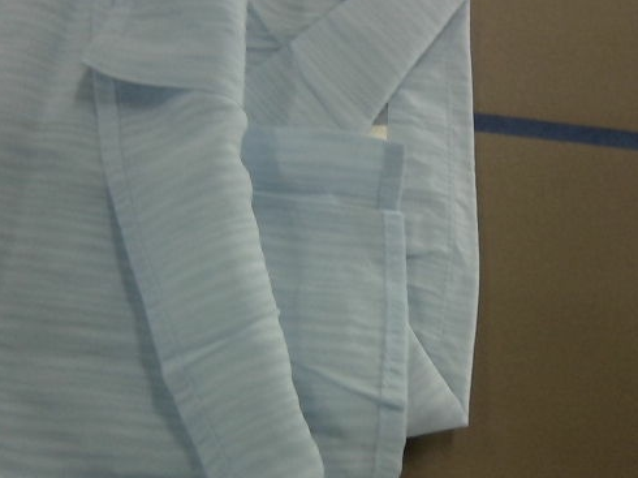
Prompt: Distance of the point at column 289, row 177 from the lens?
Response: 24.8 cm

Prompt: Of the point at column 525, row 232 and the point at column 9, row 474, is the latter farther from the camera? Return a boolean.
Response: false

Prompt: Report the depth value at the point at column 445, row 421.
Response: 22.1 cm

